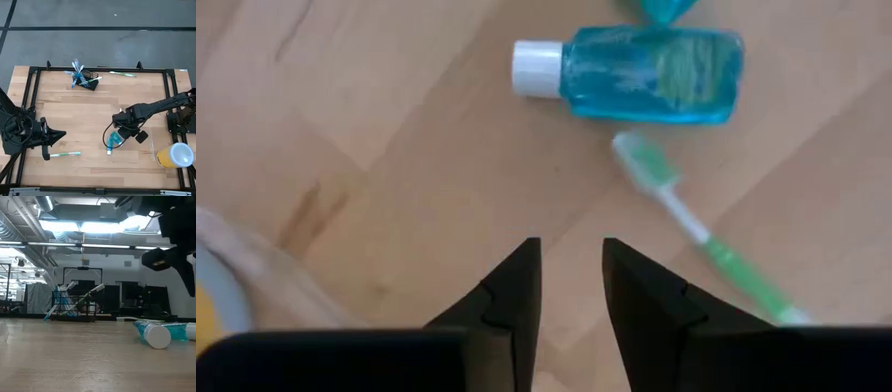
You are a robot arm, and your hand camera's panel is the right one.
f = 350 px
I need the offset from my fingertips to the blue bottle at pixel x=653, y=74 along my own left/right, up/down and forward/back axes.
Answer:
3.2cm to the right, 5.1cm up and 4.6cm forward
